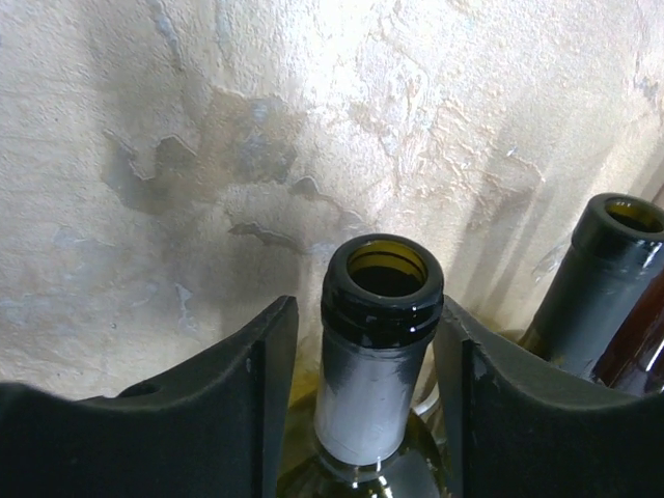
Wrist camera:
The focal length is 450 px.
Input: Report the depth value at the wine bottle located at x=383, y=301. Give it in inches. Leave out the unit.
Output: 4.0
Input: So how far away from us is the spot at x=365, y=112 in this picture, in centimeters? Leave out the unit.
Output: 12.4
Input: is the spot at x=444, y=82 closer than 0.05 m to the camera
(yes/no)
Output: No
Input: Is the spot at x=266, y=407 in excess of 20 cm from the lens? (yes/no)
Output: No
